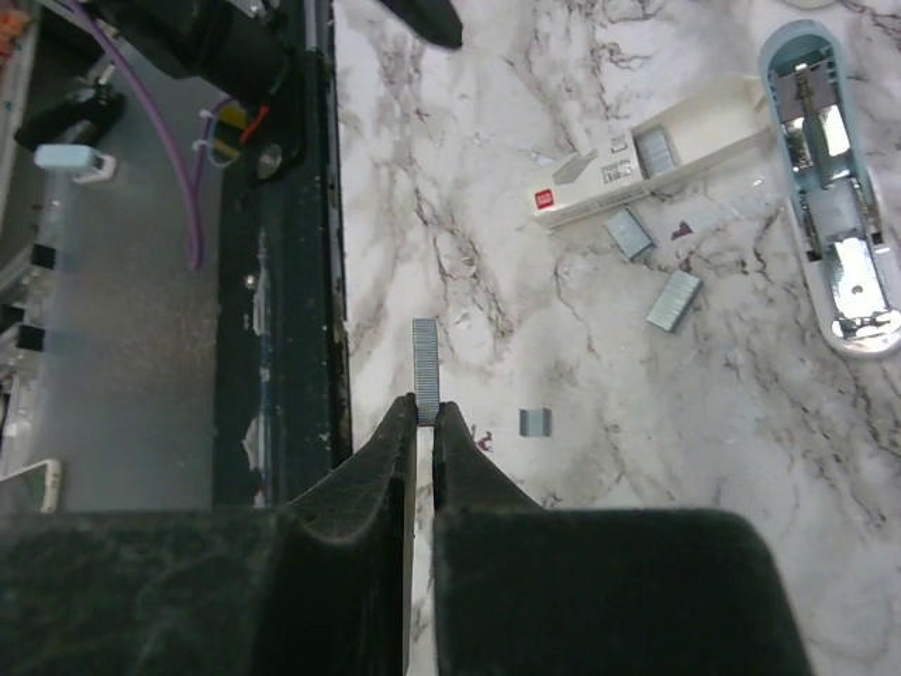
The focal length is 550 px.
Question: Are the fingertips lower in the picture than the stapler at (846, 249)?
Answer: yes

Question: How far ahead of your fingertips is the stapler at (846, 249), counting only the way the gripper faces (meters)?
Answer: approximately 0.066 meters

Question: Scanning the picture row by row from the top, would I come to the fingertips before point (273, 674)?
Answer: yes

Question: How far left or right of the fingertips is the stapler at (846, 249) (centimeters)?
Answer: 14.4 centimeters right

